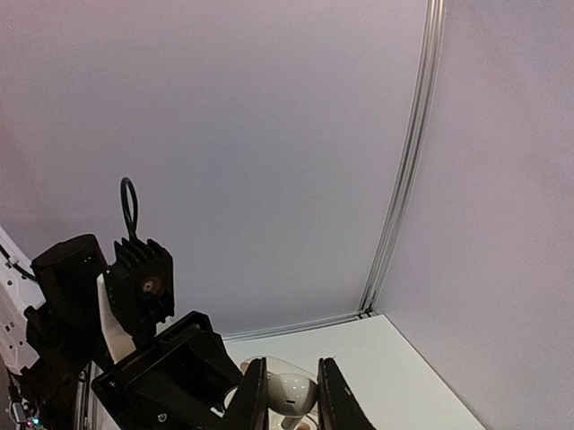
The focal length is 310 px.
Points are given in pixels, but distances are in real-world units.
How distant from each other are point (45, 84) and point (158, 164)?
256 millimetres

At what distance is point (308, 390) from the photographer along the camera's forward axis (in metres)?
0.087

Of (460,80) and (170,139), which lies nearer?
(170,139)

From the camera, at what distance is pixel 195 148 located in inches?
20.16

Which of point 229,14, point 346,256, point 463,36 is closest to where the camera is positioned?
point 229,14

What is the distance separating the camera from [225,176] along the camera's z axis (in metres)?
0.555

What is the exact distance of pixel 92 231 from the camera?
49.3 cm

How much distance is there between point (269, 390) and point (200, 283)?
22.57 inches

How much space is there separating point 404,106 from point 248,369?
69.1cm

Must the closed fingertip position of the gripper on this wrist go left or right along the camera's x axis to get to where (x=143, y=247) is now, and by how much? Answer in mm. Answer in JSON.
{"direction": "left", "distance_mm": 76}

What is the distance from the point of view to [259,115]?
53.3cm

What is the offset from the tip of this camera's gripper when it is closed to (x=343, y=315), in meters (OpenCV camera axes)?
(0.157, 0.237, 0.739)

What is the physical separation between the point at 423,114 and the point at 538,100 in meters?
0.290

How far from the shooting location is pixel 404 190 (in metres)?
0.708

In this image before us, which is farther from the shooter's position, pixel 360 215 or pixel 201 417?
pixel 360 215

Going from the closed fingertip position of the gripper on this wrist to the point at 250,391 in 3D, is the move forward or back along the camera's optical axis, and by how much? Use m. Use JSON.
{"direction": "back", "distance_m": 0.021}

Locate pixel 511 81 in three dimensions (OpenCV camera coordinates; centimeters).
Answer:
(41.2, -24.6, 42.3)

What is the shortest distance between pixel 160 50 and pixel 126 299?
44.0 centimetres

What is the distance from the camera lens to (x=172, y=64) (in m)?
0.440

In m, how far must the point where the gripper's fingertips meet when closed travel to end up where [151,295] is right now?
0.098

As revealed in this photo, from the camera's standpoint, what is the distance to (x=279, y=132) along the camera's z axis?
560 mm

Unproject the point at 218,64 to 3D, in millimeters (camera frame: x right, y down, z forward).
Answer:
(-119, -255, 468)

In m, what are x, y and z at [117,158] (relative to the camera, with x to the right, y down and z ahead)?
(-0.293, -0.097, 0.466)

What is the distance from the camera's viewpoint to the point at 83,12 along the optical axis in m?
0.343

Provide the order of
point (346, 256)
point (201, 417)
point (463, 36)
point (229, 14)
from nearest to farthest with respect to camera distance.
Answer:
1. point (201, 417)
2. point (229, 14)
3. point (463, 36)
4. point (346, 256)

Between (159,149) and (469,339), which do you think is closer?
(159,149)

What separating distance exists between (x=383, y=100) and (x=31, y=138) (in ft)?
2.302
